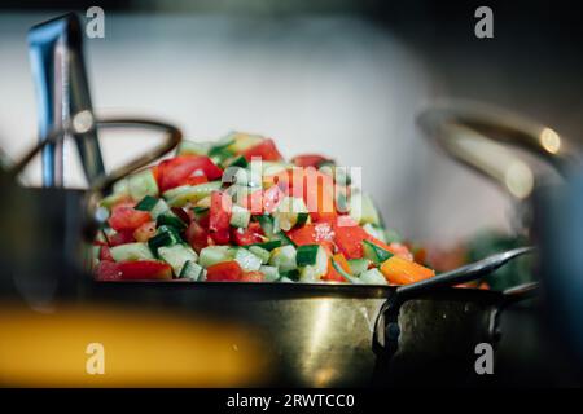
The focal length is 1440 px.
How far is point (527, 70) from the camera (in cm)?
67.4
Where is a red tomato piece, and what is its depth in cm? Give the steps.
Position in the image: (185, 171)
Edge pixels: (158, 175), (222, 170)
Size in pixels = √((222 - 158)² + (175 - 170)²) = 64 px
Real size ≈ 2.5 cm
Depth = focal length × real size / size in pixels = 1440 × 2.5 / 64 = 56.2 cm
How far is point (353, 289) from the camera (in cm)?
49.9
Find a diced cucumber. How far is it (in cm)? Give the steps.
Position in the image: (191, 193)
Edge pixels: (167, 199), (220, 185)
Size in pixels = √((220 - 167)² + (199 - 185)²) = 55 px
Real size ≈ 2.1 cm
Depth = focal length × real size / size in pixels = 1440 × 2.1 / 55 = 55.0 cm
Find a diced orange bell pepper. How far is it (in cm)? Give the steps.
Position in the image: (404, 271)
Edge pixels: (381, 268), (434, 274)
Size in pixels = √((434 - 381)² + (274 - 268)²) = 53 px
Real size ≈ 2.0 cm
Depth = focal length × real size / size in pixels = 1440 × 2.0 / 53 = 54.3 cm
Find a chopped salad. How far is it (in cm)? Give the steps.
Position in the image: (246, 220)
Edge pixels: (101, 205), (433, 272)
Size in pixels = √((433 - 101)² + (272 - 205)²) = 339 px
Real size ≈ 13.1 cm
Depth = focal length × real size / size in pixels = 1440 × 13.1 / 339 = 55.6 cm
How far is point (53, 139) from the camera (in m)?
0.560
